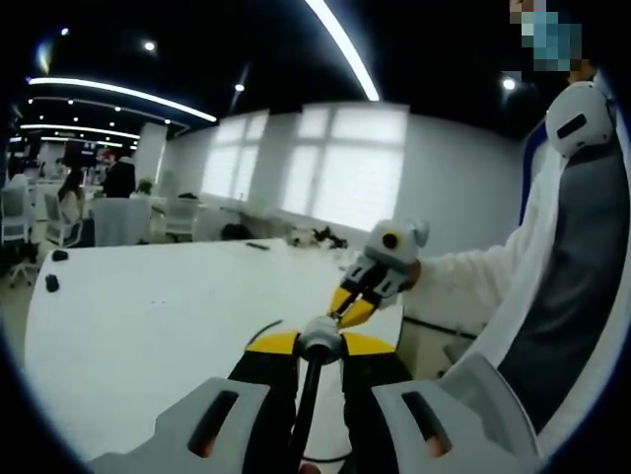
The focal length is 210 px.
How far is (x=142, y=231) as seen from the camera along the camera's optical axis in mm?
1022

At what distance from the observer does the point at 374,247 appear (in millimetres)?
296

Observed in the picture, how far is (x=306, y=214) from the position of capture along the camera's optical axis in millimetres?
2838

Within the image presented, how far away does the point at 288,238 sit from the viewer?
178.4 cm

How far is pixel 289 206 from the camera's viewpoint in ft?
9.647

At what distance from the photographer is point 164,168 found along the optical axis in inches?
183.81

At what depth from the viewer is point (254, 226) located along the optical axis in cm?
266.9

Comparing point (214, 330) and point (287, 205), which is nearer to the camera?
point (214, 330)

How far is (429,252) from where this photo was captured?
2173 mm

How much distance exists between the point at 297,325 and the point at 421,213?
210.8 cm

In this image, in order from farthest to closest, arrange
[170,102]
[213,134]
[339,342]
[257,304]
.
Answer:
[213,134] > [170,102] > [257,304] > [339,342]

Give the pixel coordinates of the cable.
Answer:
(306, 405)

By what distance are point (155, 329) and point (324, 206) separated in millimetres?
2493

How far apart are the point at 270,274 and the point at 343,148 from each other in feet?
7.099

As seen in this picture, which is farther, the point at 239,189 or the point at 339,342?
the point at 239,189

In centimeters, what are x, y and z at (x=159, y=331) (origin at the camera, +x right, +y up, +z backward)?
(-38.6, -22.6, -36.1)

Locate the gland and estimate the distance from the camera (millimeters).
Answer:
(320, 339), 95 millimeters

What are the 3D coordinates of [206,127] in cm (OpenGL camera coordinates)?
(-255.1, 252.3, -379.7)

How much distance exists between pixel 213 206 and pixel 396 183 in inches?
128.53
